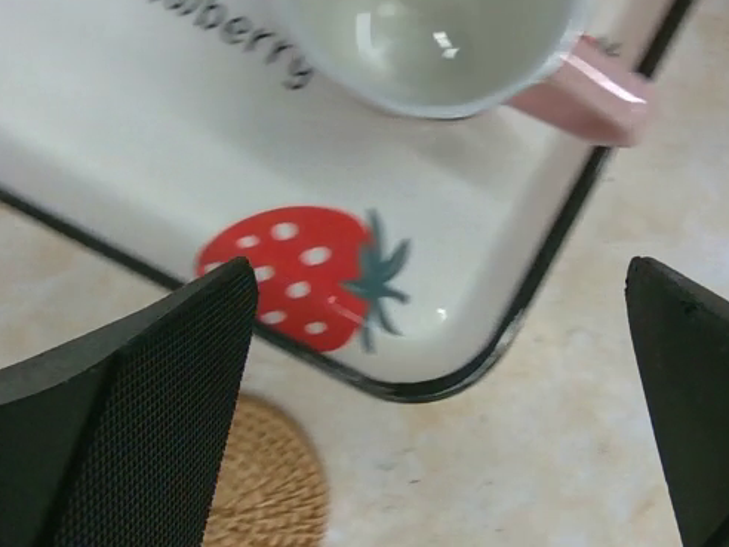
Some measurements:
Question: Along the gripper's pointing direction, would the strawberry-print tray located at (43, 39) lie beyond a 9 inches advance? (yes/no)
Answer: No.

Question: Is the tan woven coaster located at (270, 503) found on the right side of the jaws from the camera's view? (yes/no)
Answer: No.

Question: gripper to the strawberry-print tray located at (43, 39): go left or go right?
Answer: Left.

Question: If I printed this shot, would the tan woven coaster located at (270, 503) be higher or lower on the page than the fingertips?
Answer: Lower.

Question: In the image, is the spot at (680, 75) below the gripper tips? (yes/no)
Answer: No.

